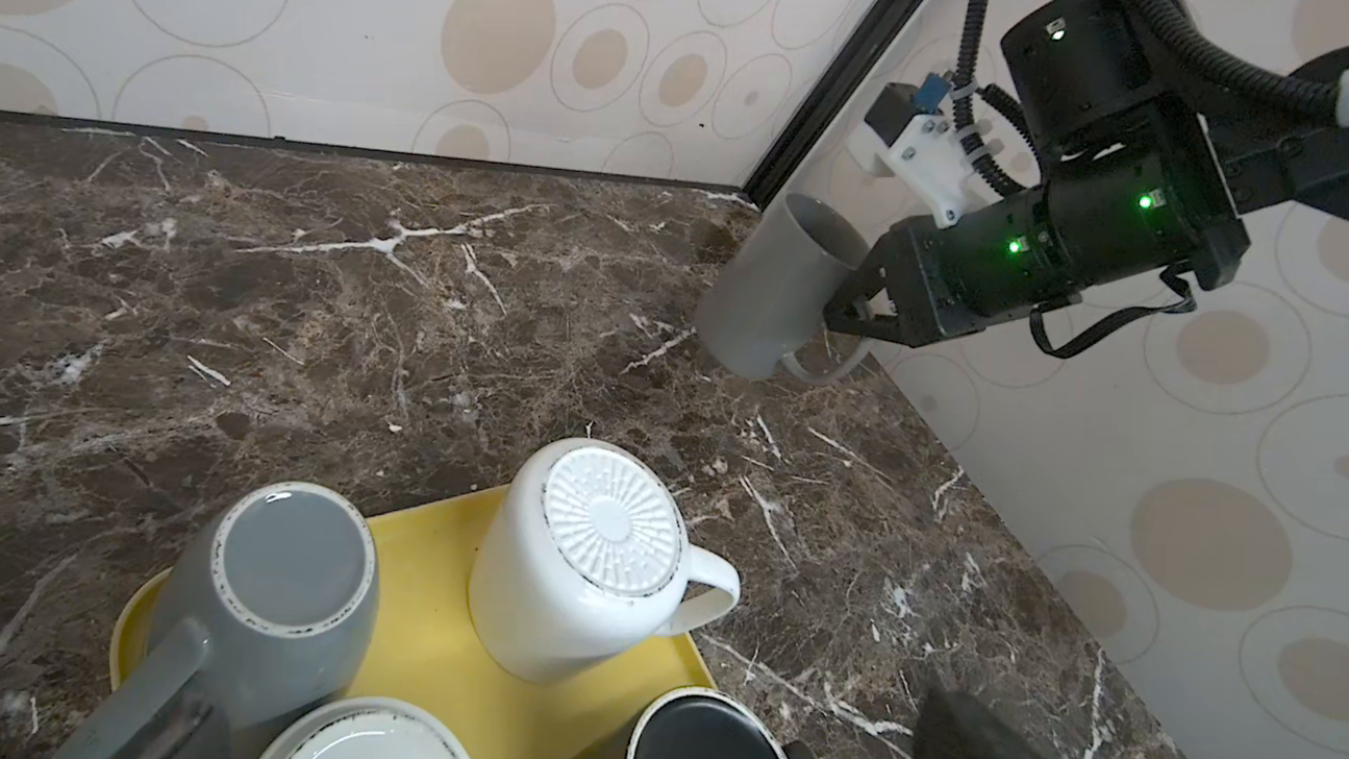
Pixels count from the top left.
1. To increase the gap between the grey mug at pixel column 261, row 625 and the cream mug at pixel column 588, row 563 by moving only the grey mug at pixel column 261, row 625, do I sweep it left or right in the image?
Left
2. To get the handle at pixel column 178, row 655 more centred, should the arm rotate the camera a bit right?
No
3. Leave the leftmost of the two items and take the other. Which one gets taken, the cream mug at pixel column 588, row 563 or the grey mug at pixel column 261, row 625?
The cream mug
